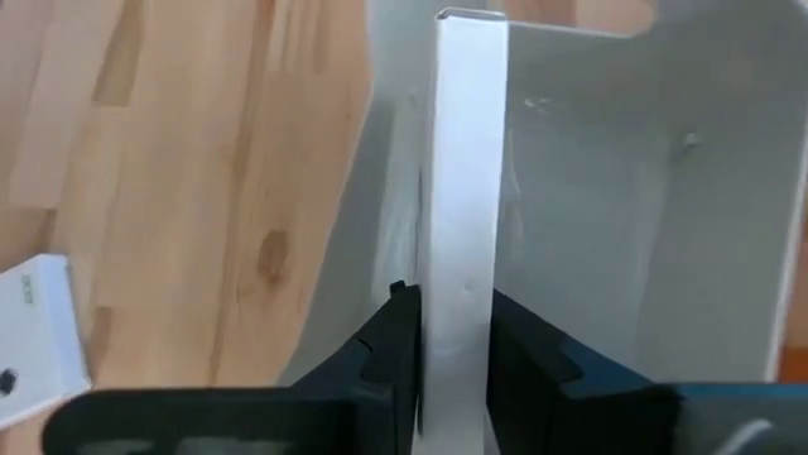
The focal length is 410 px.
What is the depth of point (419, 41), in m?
0.228
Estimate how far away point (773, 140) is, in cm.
12.2
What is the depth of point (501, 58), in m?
0.075
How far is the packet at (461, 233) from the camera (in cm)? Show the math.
True span ≈ 1.3 cm
Endpoints: (426, 231), (495, 235)
Span in pixels = √((495 - 426)² + (235 - 231)²) = 69 px
Distance = focal length × true span / span in pixels = 410 × 1.3 / 69 = 7.7 cm
